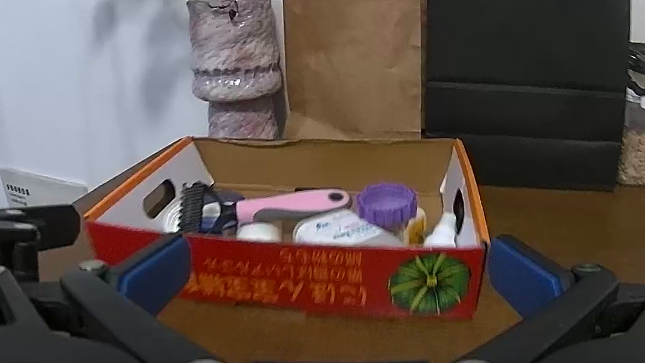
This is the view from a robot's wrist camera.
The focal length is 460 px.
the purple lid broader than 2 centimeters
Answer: Yes.
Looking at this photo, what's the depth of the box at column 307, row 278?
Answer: It's about 32.3 centimeters away.
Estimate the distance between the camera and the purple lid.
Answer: The purple lid sits about 38.6 centimeters away.
